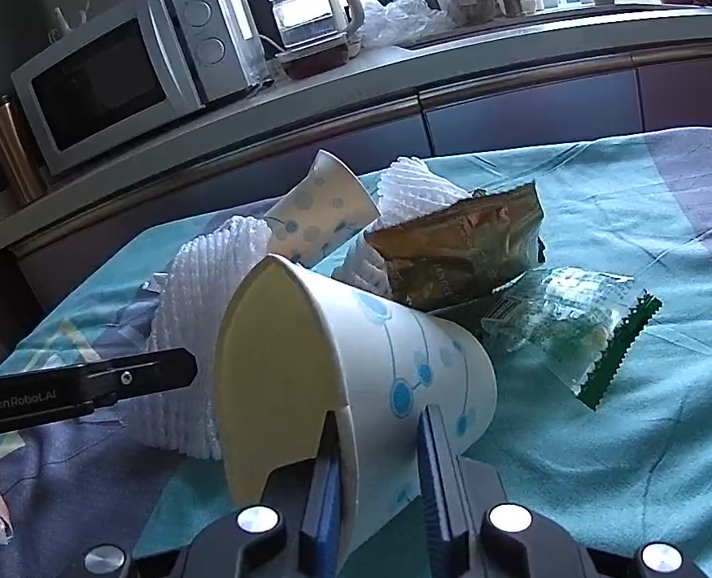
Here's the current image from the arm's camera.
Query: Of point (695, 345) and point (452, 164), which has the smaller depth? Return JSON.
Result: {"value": "point (695, 345)"}
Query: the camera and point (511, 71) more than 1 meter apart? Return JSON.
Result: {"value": false}
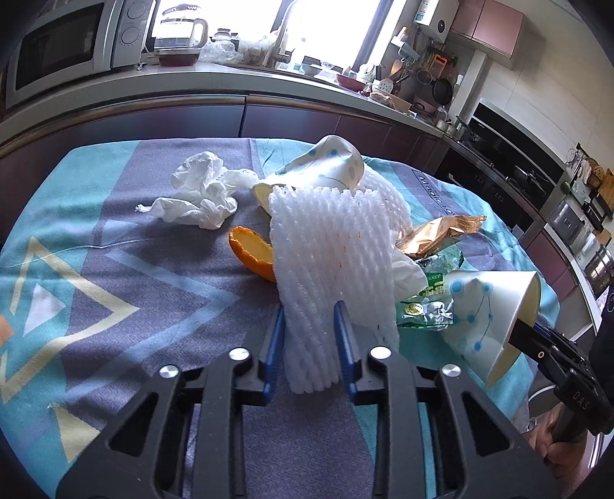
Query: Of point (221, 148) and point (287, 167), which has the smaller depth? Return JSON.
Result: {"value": "point (287, 167)"}
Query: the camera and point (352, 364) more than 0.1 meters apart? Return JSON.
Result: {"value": false}
